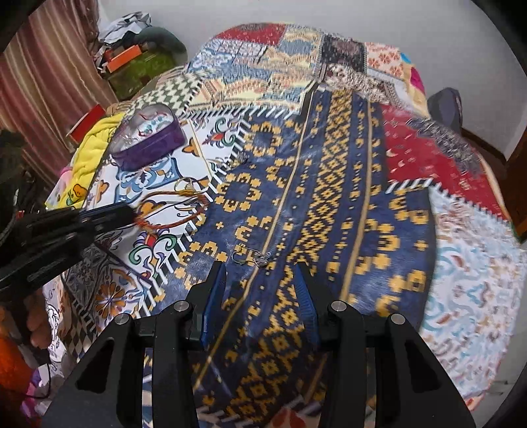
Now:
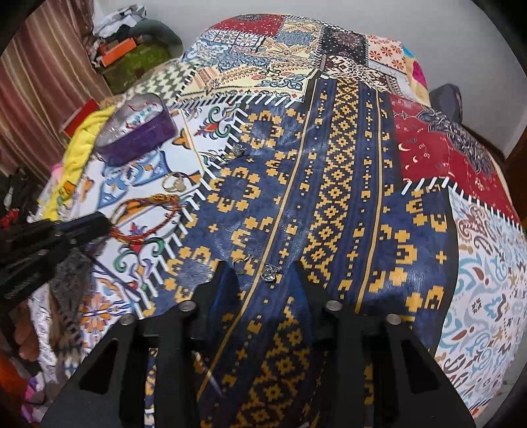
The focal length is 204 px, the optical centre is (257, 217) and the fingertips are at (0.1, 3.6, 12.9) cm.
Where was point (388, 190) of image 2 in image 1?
[375, 190]
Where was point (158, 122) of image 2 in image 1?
[169, 132]
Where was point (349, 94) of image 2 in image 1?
[342, 106]
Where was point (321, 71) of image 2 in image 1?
[319, 83]
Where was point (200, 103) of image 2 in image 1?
[207, 114]
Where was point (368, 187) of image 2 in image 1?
[357, 188]
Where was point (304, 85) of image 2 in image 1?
[302, 98]
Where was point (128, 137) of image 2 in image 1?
[142, 144]
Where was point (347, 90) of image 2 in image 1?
[340, 102]
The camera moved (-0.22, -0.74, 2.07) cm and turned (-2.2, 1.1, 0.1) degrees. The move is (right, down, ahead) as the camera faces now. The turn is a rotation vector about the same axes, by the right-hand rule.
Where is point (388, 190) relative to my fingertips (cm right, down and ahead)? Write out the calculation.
Same point in image 1: (375, 190)
Lens distortion: too large to triangulate
Depth by eye: about 11.8 cm
Right of the camera: about 9.0 cm
Down from the camera: about -1.9 cm
From the fingertips = (right, down, depth) - fingertips = (9.0, -1.9, 11.8) - (0.1, 3.6, 12.9) = (8.9, -5.5, -1.1) cm
If I closed now, would that point be between the fingertips? no
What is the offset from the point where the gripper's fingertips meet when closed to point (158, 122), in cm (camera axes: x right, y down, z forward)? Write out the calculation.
Same point in image 1: (169, 132)
Lens distortion: too large to triangulate
Depth by eye: about 17.6 cm
Right of the camera: about -10.2 cm
Down from the camera: about -9.8 cm
From the fingertips = (right, down, depth) - fingertips = (-10.2, -9.8, 17.6) - (0.1, 3.6, 12.9) = (-10.3, -13.4, 4.7) cm
If I closed now, would that point be between the fingertips? no
